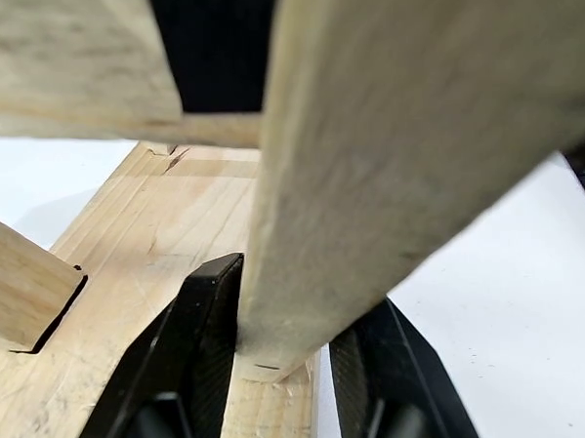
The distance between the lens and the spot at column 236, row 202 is 21.9 centimetres.
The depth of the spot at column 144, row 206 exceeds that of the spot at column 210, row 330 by 15.8 centimetres.
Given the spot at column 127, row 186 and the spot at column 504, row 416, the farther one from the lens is the spot at column 127, row 186.
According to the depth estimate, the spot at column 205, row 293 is 6.4 centimetres from the camera.
